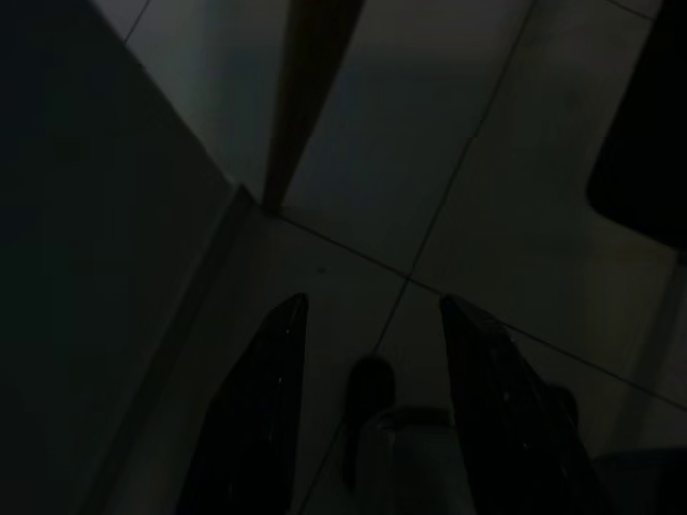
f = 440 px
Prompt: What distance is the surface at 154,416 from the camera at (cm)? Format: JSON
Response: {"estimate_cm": 63.4}

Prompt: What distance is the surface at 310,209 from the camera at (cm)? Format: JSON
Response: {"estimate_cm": 68.9}

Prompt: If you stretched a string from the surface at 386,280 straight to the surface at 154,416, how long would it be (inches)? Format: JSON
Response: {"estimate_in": 15.7}

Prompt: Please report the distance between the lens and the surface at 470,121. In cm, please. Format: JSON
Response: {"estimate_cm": 73.2}

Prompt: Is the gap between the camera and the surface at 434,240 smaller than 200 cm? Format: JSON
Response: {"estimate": true}

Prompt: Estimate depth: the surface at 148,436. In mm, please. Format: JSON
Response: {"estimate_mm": 627}

